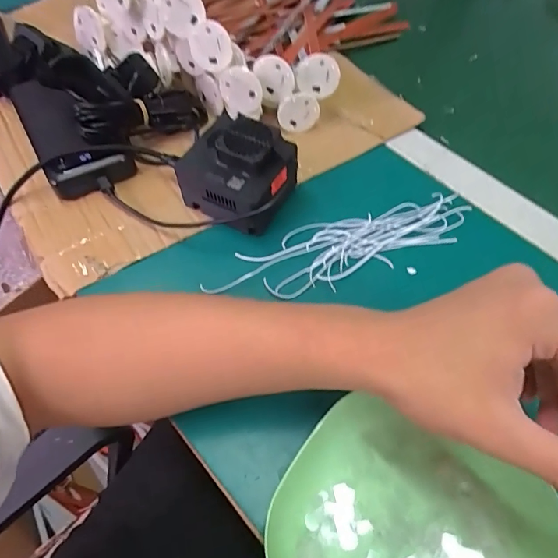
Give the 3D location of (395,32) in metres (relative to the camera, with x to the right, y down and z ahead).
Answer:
(0.144, -0.303, 0.550)

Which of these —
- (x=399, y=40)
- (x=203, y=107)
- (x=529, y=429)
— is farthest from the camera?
(x=399, y=40)

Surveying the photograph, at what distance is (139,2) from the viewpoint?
0.415 meters

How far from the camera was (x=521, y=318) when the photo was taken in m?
0.185

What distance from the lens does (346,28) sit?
0.531m

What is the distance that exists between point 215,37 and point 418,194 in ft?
0.729

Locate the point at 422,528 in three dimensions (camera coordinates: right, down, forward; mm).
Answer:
(83, 144, 245)

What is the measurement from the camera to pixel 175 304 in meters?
0.254

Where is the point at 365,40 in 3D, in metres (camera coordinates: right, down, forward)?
(0.105, -0.286, 0.538)

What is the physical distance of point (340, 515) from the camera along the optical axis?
0.250m

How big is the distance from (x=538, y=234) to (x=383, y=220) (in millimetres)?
141

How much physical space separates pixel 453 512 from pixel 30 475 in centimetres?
37.9

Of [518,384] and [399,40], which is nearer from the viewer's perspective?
[518,384]

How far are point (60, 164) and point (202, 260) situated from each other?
148mm

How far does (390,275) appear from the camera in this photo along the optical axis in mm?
347

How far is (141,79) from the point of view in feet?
1.290

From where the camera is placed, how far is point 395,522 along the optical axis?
24.8 centimetres

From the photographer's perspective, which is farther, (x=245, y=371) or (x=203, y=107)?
(x=203, y=107)

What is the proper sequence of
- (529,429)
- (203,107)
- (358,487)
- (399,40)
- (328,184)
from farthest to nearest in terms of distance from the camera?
(399,40)
(203,107)
(328,184)
(358,487)
(529,429)

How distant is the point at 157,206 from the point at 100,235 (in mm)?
53

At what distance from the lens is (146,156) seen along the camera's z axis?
40.4cm

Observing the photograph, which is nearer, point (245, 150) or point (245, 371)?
point (245, 371)

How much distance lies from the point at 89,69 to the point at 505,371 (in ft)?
1.321
